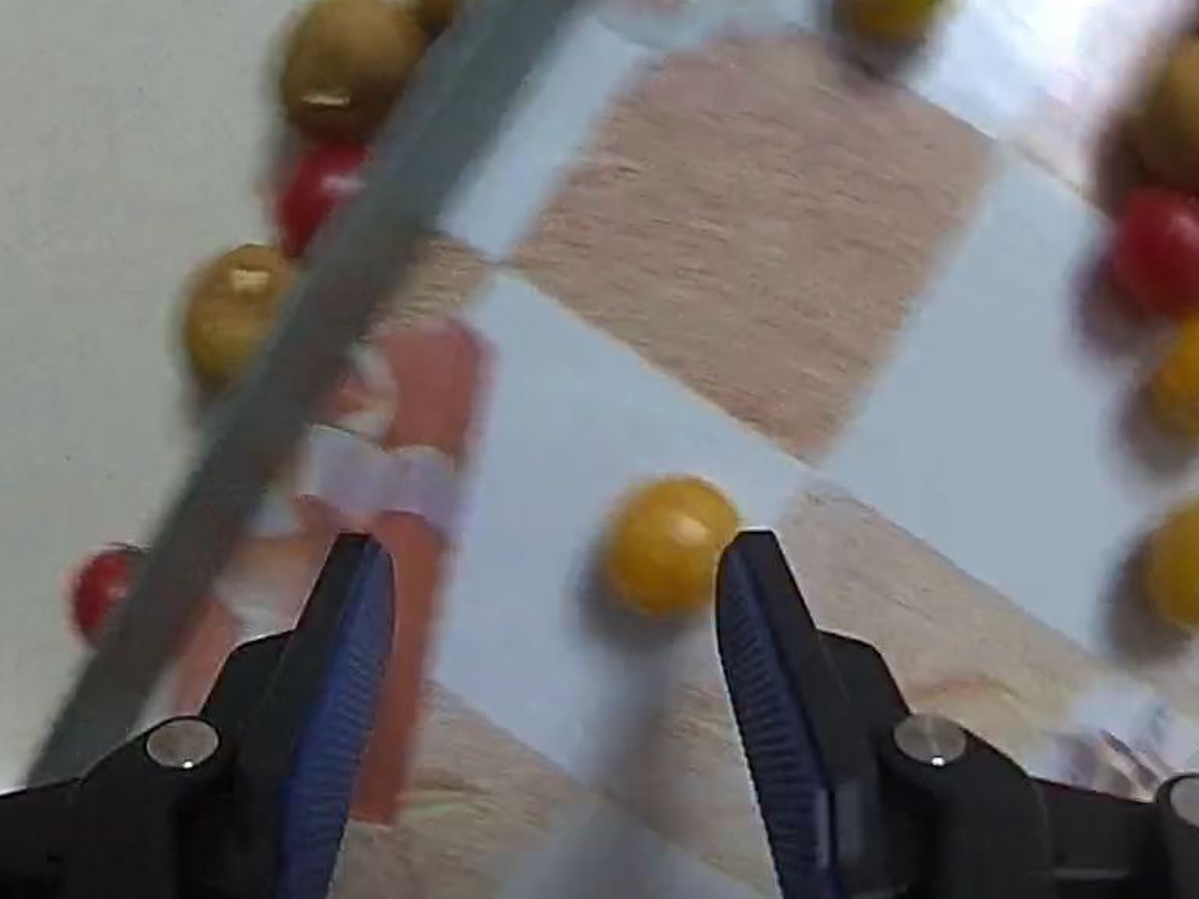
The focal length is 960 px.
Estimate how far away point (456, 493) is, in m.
0.161
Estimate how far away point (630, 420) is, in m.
0.158
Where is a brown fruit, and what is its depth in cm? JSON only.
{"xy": [353, 48], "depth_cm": 14.9}
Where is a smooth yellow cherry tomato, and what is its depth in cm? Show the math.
Pixel: (672, 526)
Endpoints: (640, 612), (694, 478)
Size in the image = sqrt((694 - 640)^2 + (612 - 478)^2) = 144 px
Physical size ≈ 2.2 cm
Distance from the camera = focal length * physical size / size in the image = 960 * 2.2 / 144 = 14.7 cm
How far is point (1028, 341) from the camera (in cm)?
14.7
